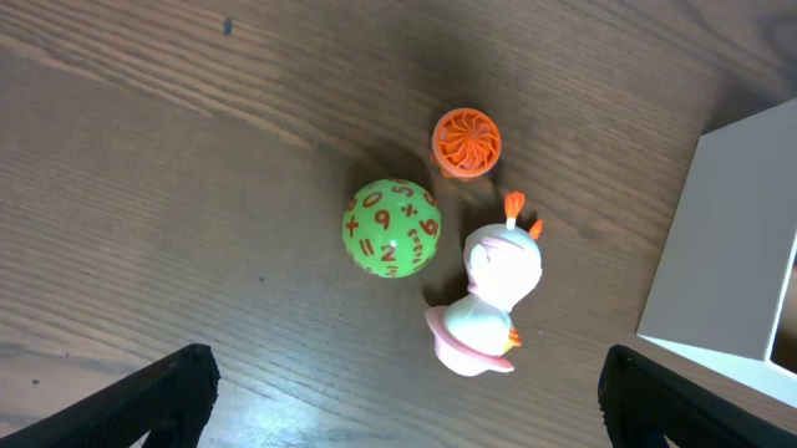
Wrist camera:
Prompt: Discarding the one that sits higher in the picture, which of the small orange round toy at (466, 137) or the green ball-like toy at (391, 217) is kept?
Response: The green ball-like toy

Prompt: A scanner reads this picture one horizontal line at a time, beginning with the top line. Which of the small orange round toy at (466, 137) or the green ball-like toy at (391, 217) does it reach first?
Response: The small orange round toy

